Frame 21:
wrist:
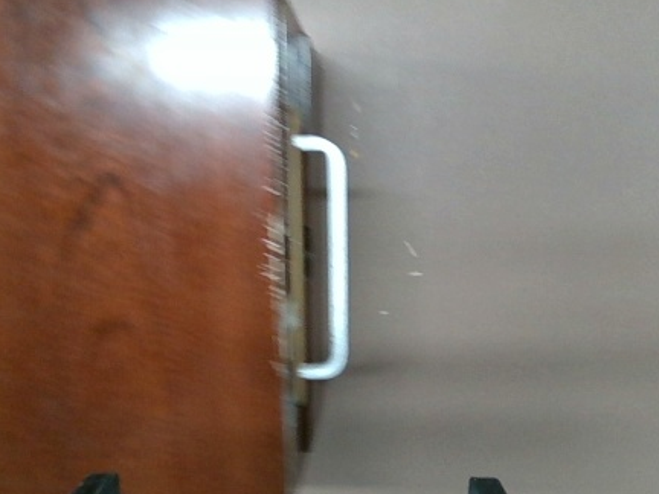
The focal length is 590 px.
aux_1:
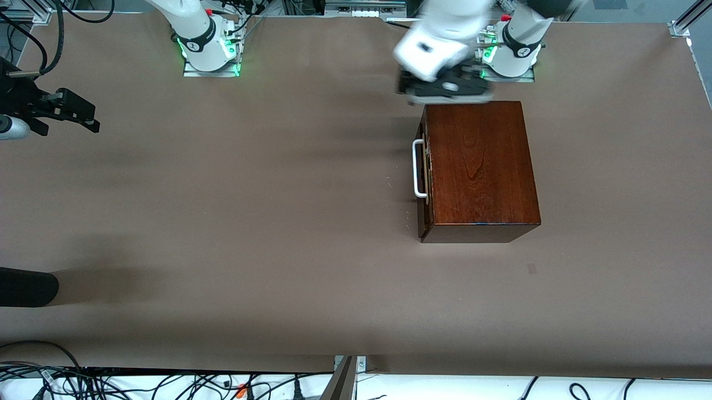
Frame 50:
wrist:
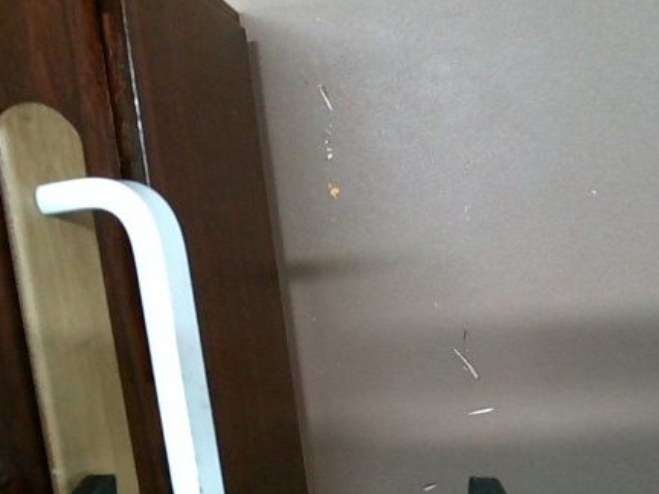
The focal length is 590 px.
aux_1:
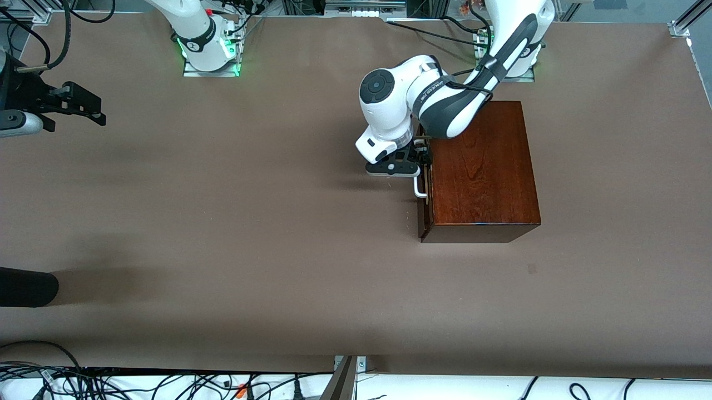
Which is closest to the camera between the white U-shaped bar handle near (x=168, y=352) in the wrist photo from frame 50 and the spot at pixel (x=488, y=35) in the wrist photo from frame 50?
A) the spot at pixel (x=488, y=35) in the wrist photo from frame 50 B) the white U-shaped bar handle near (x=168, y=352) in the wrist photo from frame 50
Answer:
B
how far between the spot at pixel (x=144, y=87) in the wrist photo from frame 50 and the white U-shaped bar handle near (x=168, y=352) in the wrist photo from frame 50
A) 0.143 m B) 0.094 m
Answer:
B
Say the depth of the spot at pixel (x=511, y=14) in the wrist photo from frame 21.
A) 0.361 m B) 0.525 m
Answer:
B
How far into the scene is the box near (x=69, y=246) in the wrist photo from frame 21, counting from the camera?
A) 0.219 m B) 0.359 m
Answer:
B
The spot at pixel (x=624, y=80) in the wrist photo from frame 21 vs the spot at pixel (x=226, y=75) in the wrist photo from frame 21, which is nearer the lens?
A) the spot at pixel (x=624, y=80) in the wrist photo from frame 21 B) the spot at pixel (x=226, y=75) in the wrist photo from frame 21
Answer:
B
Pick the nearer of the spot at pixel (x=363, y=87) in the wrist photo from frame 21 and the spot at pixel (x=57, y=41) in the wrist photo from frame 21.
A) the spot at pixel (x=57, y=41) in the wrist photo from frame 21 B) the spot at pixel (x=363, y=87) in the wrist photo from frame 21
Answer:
A
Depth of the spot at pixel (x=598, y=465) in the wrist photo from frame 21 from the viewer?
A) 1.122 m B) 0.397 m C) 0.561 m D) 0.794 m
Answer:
C
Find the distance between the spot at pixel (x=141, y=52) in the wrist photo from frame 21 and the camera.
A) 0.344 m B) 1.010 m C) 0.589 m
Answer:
A
